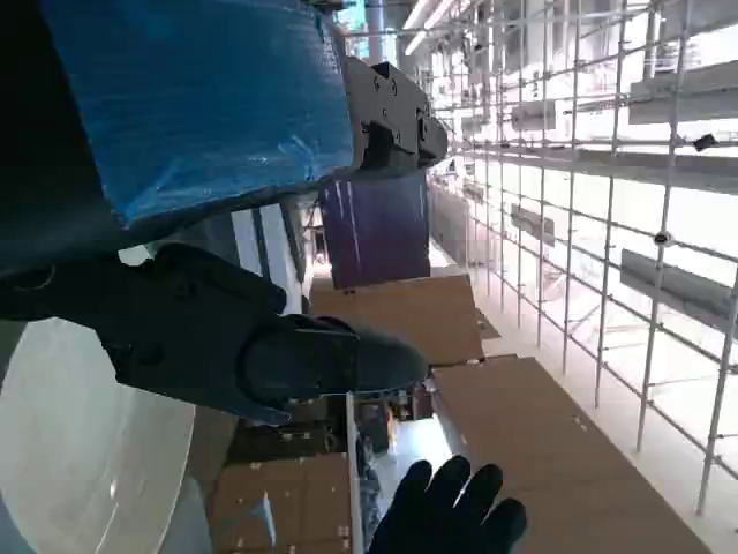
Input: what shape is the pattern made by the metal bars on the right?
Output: it's a grid of rectangles.
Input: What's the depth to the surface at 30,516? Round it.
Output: About 29cm.
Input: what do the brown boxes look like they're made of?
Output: they look like they're made of cardboard.
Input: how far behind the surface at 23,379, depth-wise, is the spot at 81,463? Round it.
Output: The gap is 5cm.
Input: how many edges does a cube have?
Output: a cube has 12 edges.
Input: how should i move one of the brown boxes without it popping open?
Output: support it from underneath with both hands and keep the flaps shut.
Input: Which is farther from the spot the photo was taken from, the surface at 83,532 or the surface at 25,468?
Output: The surface at 83,532 is farther.
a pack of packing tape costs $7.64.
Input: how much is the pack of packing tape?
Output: $7.64
